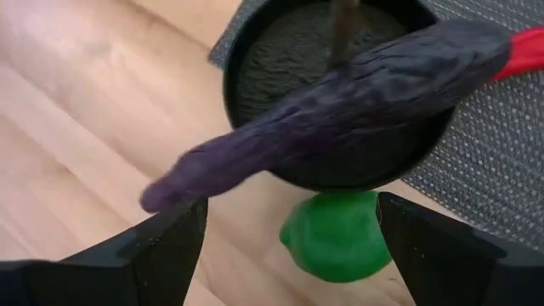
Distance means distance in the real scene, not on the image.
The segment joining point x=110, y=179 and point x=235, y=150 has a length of 199 mm.
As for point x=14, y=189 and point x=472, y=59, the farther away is point x=14, y=189.
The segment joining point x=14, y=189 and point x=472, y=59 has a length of 401 mm.
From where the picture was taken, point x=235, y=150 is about 131 mm away.
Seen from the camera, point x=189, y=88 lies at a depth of 265 mm.
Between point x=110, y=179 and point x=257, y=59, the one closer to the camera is point x=257, y=59.
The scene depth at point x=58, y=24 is 298 mm.
